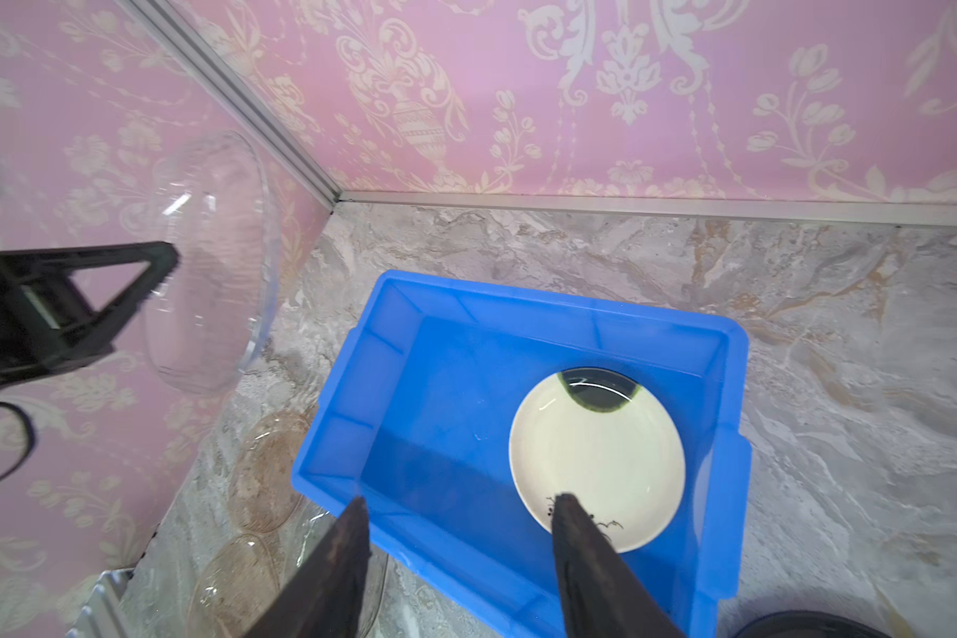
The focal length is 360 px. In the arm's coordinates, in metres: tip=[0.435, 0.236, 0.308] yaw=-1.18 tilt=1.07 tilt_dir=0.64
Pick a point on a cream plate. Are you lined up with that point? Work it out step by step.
Cream plate: at (596, 446)
Where the gripper would land if it went straight down: (589, 541)
Offset right in the image ≈ 0.020 m
Offset up in the image ≈ 0.073 m
Image right, in the arm's axes = (cos(yaw), sin(yaw)) = (cos(-1.18), sin(-1.18)) = (0.381, -0.925)
Image up, in the arm's axes = (-sin(yaw), cos(yaw)) = (0.925, 0.381)
Move = offset right * image right + offset up * image up = 0.020 * (0.381, -0.925) + 0.073 * (0.925, 0.381) = (0.075, 0.009) m
Goal = tip + move = (0.435, 0.236) + (0.075, 0.009) = (0.510, 0.245) m
Length of the move = sqrt(0.075^2 + 0.009^2) = 0.076 m
Lined up (within 0.02 m)? 0.076 >= 0.02, so no
